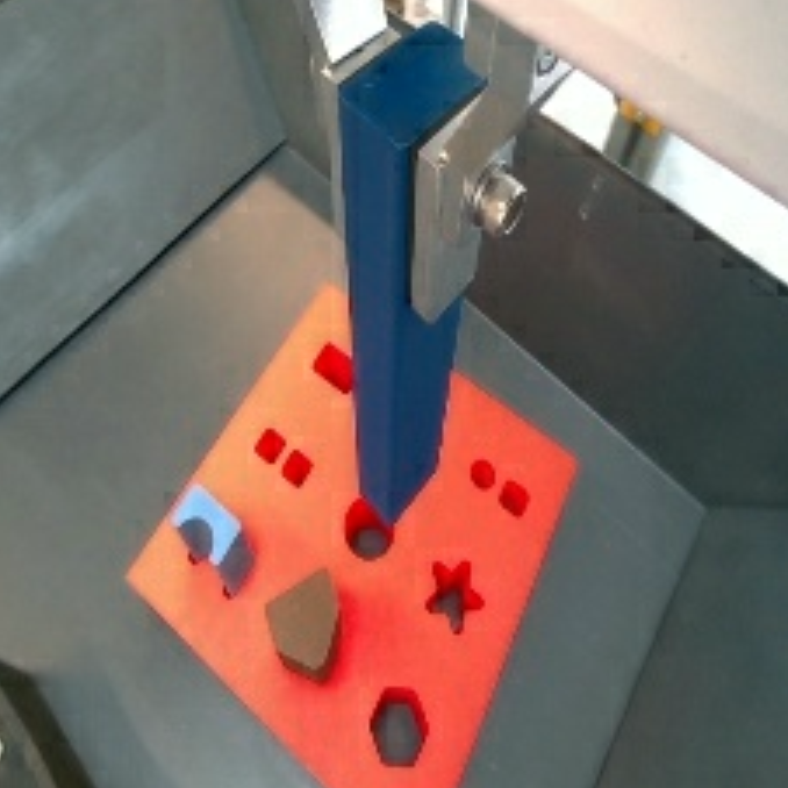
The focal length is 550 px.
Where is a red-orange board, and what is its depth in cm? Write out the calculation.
Position in the image: (493, 507)
Opposite edges: (207, 455), (504, 657)
Span in the image = √((504 − 207)² + (657 − 455)²) = 359 px
Real span ≈ 23.0 cm
Depth = focal length × real span ÷ span in the image = 550 × 23.0 ÷ 359 = 35.2 cm
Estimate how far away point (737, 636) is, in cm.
35.9
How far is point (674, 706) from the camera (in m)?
0.357
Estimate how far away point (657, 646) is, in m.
0.391
